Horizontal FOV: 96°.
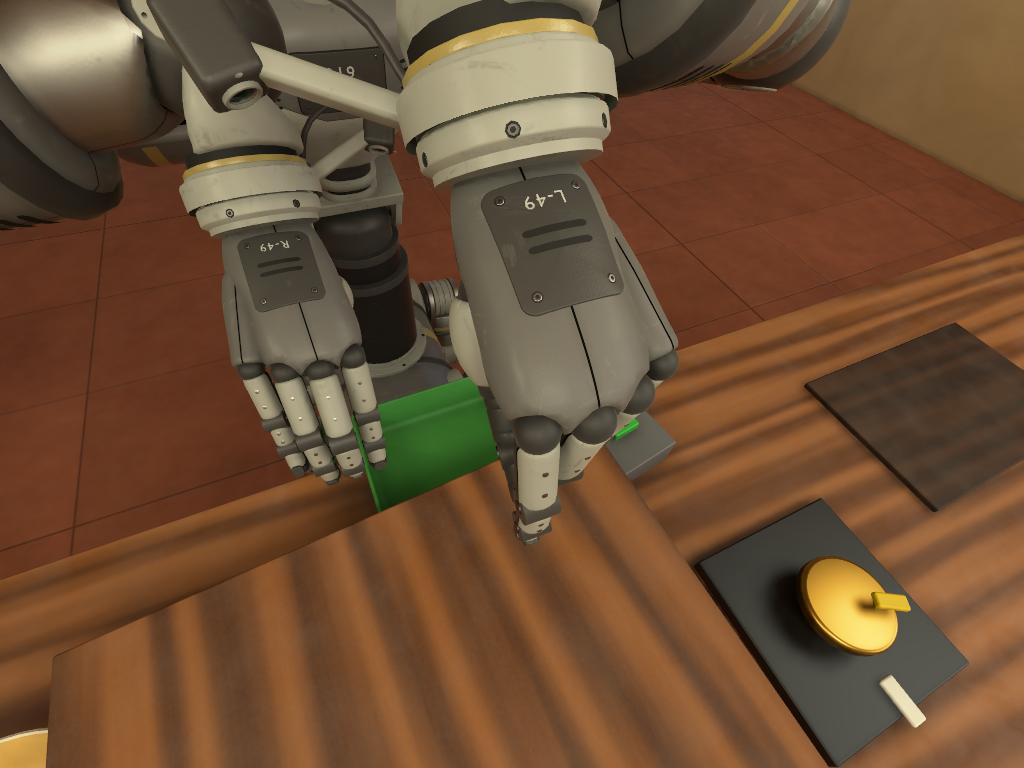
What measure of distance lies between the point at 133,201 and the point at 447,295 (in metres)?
2.052

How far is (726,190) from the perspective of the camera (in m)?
2.676

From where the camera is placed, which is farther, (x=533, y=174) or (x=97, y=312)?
(x=97, y=312)

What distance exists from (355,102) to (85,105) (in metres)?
0.156

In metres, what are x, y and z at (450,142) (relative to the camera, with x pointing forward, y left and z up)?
(0.124, 0.016, 0.064)

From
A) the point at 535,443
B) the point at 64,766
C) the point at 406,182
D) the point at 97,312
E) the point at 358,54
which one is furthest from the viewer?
the point at 406,182

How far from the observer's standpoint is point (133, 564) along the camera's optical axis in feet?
1.321

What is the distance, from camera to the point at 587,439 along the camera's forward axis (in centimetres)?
13.7

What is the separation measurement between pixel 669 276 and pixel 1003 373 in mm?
1619

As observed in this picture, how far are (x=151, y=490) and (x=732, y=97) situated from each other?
14.187 feet

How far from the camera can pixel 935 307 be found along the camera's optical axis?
0.695m

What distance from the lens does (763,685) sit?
304mm

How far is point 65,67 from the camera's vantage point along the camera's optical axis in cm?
19.0

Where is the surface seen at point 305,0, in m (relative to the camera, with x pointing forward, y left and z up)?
(0.414, 0.184, 0.342)

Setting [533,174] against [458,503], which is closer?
[533,174]

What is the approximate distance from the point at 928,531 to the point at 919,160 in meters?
3.845

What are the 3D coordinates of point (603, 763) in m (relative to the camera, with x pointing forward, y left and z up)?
(0.280, -0.055, -0.229)

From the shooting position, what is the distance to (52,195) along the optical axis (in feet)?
0.670

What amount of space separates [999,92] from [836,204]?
1.261 metres

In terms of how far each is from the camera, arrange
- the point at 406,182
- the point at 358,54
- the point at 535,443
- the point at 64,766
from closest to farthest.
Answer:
1. the point at 535,443
2. the point at 64,766
3. the point at 358,54
4. the point at 406,182

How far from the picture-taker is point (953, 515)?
0.483 meters

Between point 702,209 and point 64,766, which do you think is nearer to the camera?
point 64,766

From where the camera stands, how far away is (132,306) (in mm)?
1813
